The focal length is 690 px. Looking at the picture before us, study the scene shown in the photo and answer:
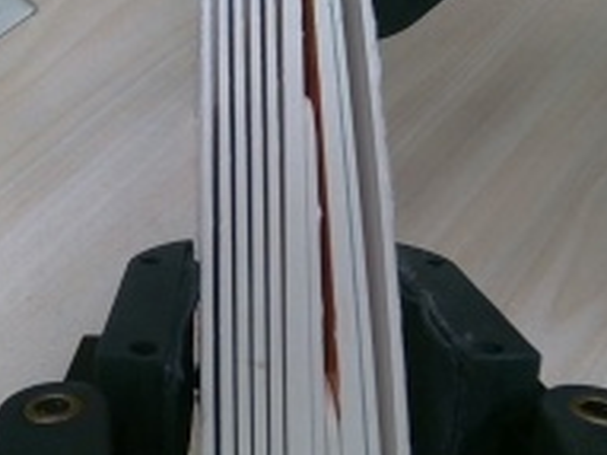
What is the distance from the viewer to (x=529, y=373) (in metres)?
0.079

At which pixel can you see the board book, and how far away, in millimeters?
(274,205), 88 millimeters

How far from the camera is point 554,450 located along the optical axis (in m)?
0.070

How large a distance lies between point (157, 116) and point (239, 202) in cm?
15.8

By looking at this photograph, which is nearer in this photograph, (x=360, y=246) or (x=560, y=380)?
(x=360, y=246)

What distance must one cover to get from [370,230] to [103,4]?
0.212m

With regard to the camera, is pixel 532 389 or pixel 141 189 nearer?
pixel 532 389

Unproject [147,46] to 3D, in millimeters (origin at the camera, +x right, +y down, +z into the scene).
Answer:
(-58, -67, 253)

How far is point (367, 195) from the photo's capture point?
0.092m

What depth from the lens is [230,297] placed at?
0.079 metres

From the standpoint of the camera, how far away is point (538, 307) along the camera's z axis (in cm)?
22.6

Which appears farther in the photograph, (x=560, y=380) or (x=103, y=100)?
(x=103, y=100)

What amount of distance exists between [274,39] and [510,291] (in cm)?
15.8

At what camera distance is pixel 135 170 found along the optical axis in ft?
0.739

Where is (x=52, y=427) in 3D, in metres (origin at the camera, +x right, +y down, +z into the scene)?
(-0.025, 0.020, 0.065)

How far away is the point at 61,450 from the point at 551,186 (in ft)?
0.724

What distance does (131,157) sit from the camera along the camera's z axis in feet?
0.747

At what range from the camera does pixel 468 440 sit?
0.079 meters
